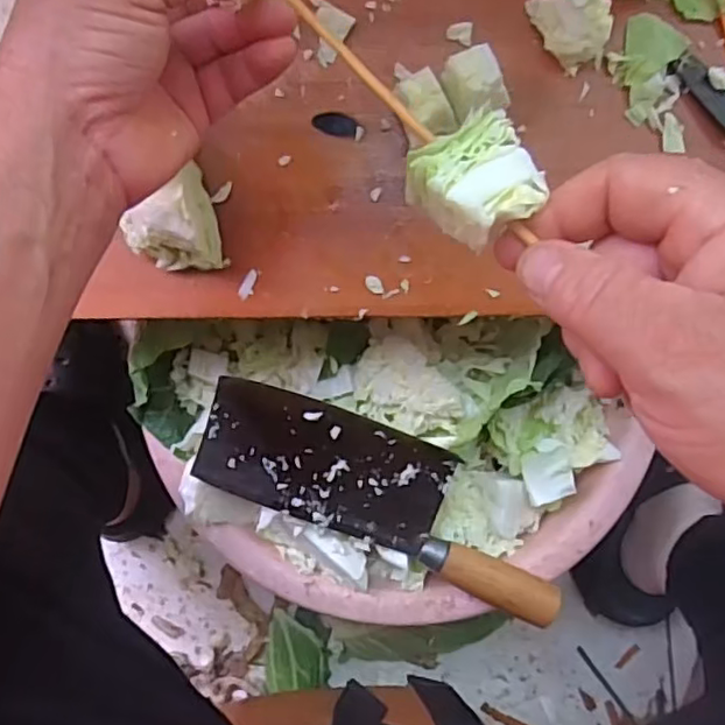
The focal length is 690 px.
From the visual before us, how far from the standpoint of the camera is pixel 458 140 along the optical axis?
21.2 cm

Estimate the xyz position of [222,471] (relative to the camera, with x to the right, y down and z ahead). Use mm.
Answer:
(-97, 75, 479)

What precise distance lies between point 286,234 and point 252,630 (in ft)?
1.40

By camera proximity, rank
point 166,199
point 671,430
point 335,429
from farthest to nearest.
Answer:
point 335,429, point 166,199, point 671,430

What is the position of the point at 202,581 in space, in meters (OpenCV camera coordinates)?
(-0.157, 0.214, 0.681)

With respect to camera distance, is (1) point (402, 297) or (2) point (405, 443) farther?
(2) point (405, 443)

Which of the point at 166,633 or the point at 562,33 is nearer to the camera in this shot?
the point at 562,33

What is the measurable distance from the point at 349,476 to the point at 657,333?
0.33 m

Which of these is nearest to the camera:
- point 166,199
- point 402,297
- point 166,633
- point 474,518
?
point 166,199

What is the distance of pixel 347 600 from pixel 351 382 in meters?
0.16

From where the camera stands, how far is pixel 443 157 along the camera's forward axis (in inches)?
8.27

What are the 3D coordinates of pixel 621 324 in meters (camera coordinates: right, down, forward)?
(0.066, -0.010, 0.177)

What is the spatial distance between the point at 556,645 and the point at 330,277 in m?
0.46

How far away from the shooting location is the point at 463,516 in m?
0.52

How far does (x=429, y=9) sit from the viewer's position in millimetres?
401

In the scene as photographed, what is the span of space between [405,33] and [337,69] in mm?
44

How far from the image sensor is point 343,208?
411 millimetres

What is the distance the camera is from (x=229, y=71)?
287 mm

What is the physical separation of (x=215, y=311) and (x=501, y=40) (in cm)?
22.8

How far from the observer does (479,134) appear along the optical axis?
0.21 metres

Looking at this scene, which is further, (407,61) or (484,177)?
(407,61)

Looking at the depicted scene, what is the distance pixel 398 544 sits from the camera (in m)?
0.48

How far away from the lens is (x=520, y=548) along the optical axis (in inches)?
20.51
